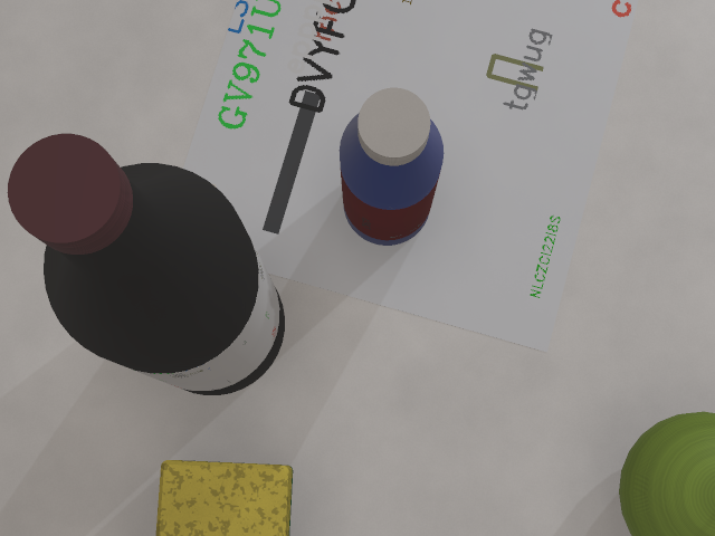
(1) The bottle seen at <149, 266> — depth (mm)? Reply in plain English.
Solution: The z-distance from the camera to the bottle seen at <149, 266> is 355 mm.
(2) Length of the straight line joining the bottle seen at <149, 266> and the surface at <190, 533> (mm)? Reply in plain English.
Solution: The real-world distance between the bottle seen at <149, 266> and the surface at <190, 533> is approximately 225 mm.
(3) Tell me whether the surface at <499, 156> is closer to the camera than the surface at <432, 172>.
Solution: Nope.
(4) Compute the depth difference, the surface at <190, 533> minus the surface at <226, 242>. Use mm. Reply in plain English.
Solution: The depth offset of the surface at <190, 533> relative to the surface at <226, 242> is 143 mm.
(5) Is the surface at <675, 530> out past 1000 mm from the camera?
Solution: Nope.
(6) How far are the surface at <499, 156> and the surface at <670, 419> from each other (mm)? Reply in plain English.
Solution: As the crow flies, the surface at <499, 156> to the surface at <670, 419> is 167 mm.
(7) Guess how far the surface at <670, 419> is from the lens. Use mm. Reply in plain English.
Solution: Seen from the camera, the surface at <670, 419> lies at a depth of 542 mm.
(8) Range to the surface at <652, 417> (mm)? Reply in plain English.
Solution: Relative to the camera, the surface at <652, 417> sits at a depth of 584 mm.
